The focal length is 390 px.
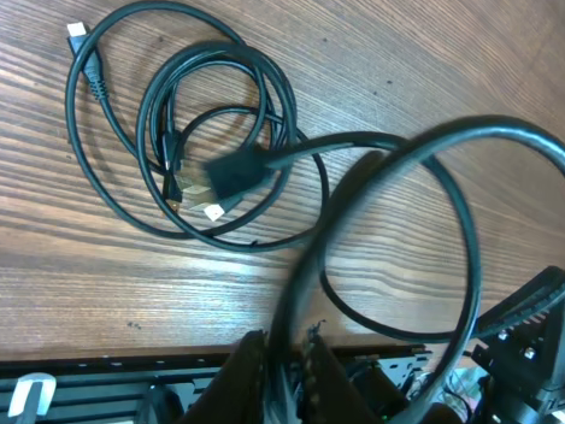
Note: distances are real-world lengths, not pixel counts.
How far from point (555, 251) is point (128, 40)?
2.387 feet

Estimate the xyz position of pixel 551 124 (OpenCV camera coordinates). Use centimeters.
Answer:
(35.5, -11.5, 50.7)

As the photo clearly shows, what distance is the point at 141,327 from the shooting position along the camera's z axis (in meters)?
0.348

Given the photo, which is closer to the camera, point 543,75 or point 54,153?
point 54,153

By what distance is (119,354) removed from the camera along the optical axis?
34.9 cm

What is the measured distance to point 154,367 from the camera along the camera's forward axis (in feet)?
1.160

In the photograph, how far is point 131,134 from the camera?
27.9 centimetres

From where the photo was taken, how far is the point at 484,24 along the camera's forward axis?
386mm

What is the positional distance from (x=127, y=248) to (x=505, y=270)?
565mm

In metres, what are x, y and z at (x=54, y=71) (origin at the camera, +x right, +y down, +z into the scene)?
(-0.142, -0.087, 0.243)

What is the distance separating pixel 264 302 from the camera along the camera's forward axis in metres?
0.402

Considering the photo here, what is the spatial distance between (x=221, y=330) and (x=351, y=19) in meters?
0.309

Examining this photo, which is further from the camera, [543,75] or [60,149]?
[543,75]

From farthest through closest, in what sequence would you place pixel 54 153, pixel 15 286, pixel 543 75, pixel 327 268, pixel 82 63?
pixel 543 75 → pixel 327 268 → pixel 15 286 → pixel 54 153 → pixel 82 63

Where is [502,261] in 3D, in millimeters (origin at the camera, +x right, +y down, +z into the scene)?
(341, 77, 594)

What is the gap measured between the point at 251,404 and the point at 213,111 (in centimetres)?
25.3

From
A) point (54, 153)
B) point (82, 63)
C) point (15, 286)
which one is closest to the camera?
point (82, 63)

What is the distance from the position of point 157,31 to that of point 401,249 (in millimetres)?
351

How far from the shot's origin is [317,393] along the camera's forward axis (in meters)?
0.065

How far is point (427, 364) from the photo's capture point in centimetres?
55.8

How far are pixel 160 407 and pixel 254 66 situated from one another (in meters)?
0.302

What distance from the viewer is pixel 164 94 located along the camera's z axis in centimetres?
27.0

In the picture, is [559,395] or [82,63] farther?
[559,395]
